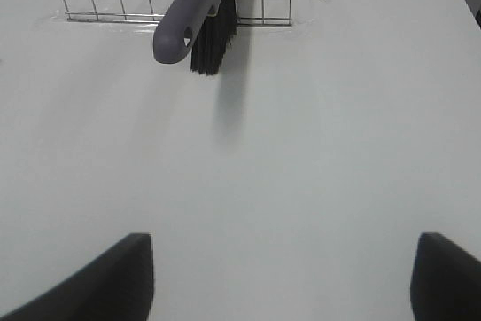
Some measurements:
What is the remaining forward travel for the fingers to reach the handle? A rough figure will do. 33 cm
Is the pointing axis of your fingers within 5 cm of the handle? (yes/no) no
